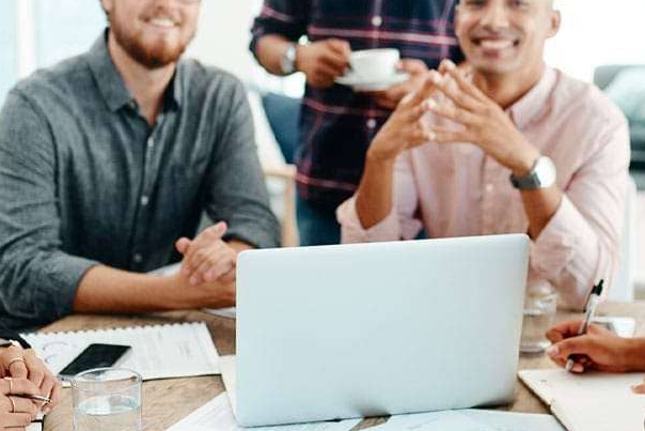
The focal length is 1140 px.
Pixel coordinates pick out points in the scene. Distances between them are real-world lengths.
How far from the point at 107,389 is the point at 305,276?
0.93 ft

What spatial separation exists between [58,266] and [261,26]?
125 cm

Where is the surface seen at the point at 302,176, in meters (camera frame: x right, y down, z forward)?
(-0.05, -0.10, 3.06)

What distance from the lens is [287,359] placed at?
57.3 inches

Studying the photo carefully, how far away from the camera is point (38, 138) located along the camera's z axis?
227 centimetres

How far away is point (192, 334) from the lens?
1876 mm

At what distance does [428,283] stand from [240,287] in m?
0.24

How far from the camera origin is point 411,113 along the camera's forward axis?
205 centimetres

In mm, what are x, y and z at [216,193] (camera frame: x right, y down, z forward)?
(-227, -49, 2436)

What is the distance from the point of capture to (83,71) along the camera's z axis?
2.38 m

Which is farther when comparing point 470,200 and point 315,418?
point 470,200

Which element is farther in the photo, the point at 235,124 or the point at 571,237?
the point at 235,124

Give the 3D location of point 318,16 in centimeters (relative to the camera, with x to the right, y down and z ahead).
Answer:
(-1, -53, 301)

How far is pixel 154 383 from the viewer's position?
166 centimetres

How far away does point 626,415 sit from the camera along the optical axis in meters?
1.48

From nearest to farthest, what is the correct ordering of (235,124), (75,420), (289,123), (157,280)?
(75,420)
(157,280)
(235,124)
(289,123)

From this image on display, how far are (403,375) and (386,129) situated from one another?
2.32 ft

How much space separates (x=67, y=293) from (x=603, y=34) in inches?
154

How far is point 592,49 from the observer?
5.38 metres

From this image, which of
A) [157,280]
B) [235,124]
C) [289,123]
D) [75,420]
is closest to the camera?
[75,420]

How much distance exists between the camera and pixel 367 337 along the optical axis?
1.47 metres

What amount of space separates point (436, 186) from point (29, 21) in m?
4.40

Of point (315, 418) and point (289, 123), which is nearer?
point (315, 418)
